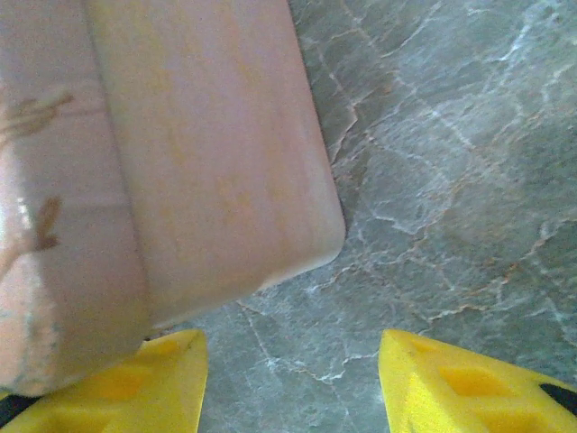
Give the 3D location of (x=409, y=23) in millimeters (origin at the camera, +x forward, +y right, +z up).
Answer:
(94, 32, 51)

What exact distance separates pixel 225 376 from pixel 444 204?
120 mm

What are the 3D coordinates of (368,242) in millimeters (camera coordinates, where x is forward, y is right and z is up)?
(108, 23, -9)

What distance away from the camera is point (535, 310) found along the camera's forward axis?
0.272 ft

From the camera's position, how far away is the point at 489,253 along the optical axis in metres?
0.09

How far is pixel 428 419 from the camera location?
0.206 ft

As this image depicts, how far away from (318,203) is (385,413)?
0.07 meters

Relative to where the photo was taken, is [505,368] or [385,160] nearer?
[505,368]

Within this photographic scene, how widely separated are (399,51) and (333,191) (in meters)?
0.04

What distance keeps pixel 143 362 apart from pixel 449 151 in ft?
0.29

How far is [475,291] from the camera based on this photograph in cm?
9.1

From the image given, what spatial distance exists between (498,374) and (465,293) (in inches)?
1.09

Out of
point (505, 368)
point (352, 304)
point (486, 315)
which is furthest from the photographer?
point (352, 304)

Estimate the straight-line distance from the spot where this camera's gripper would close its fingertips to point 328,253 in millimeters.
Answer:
28

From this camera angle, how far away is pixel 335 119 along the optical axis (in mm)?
110

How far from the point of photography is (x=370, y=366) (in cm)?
11.2

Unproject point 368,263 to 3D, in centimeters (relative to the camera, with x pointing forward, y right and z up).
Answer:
(10.8, 2.3, -1.5)

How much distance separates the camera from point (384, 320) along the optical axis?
0.11 meters

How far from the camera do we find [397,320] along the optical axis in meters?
0.10

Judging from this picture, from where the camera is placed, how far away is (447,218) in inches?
3.66

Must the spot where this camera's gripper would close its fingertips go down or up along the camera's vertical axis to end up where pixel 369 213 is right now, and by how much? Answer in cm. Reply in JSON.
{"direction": "up", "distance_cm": 3.5}

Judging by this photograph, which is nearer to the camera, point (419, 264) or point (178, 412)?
point (178, 412)

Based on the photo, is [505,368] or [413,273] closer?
[505,368]

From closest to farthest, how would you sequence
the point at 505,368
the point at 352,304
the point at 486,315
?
1. the point at 505,368
2. the point at 486,315
3. the point at 352,304

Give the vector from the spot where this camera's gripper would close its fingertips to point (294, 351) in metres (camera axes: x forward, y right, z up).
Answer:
(0.036, 0.000, -0.016)

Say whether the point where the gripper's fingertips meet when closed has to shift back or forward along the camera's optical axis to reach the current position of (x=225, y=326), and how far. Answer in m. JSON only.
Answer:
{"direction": "forward", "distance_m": 0.059}

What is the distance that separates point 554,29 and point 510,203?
1.52 inches
